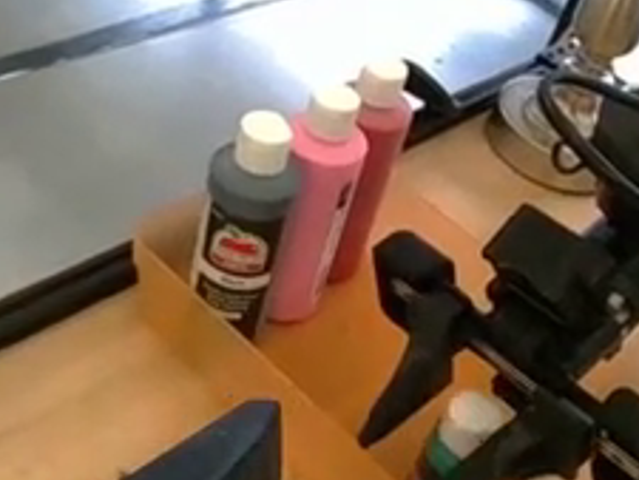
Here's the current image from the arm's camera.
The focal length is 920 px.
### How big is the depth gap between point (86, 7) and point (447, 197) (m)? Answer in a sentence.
How much farther point (86, 7) is than point (447, 197) from the camera: 1.64m.

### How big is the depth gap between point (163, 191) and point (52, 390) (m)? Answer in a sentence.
How much farther point (163, 191) is than point (52, 390) from the camera: 1.42m.

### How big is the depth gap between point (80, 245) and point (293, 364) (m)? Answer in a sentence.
How much farther point (80, 245) is than point (293, 364) from the camera: 1.21m.

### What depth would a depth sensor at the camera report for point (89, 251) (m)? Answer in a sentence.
As far as I can tell, point (89, 251) is 1.78m from the camera.

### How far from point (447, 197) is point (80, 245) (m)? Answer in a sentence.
The Euclidean distance from point (80, 245) to point (447, 197) measures 1.19m.

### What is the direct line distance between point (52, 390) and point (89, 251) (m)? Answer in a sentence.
Measured point to point, point (52, 390) and point (89, 251) are 1.28m apart.

